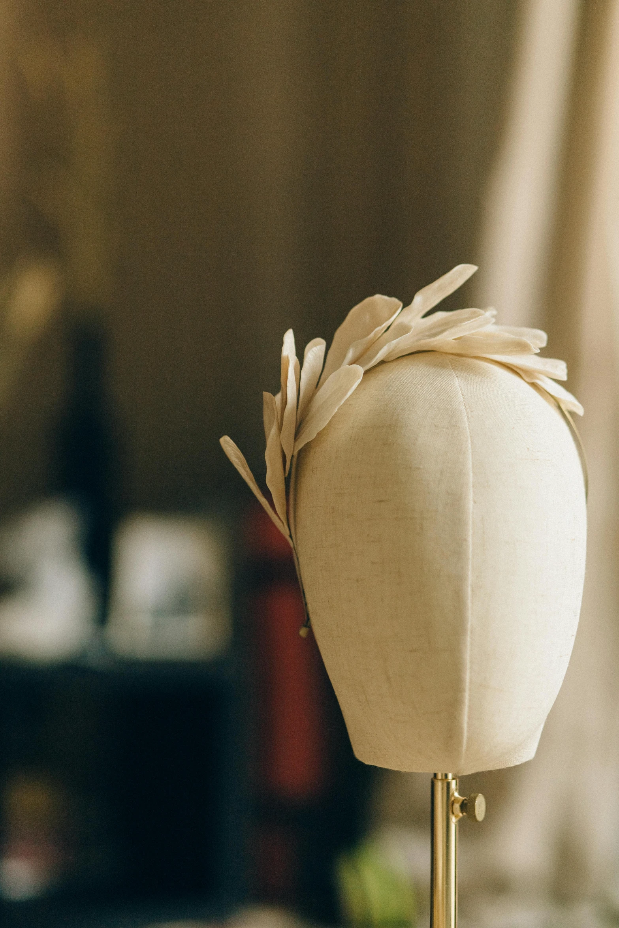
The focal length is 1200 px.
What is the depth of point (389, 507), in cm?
66.0
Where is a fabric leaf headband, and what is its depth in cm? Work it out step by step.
Position in the image: (384, 345)
Edge pixels: (220, 440), (537, 329)
Size in the image = √((537 - 220)² + (440 - 329)²) = 336 px
Real size ≈ 20.0 cm
Distance from the camera = focal length × real size / size in the image = 1200 × 20.0 / 336 = 71.4 cm
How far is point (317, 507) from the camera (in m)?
0.684
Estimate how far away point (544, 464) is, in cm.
66.6
